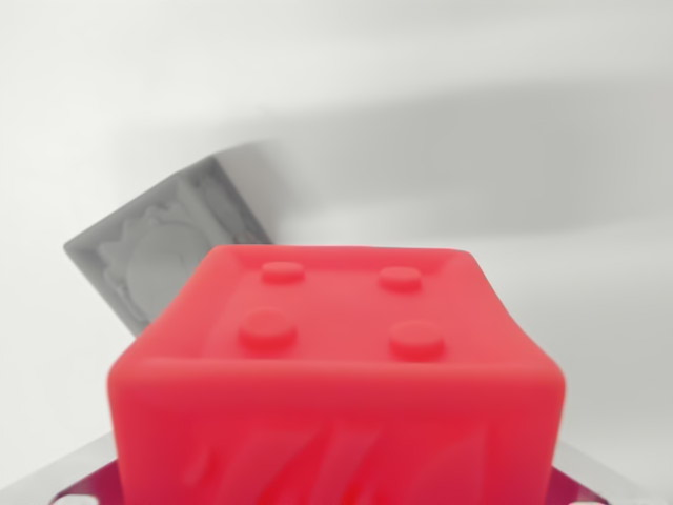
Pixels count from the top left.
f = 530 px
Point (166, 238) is 5 cm above the table.
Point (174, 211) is 5 cm above the table.
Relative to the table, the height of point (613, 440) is 0 cm.
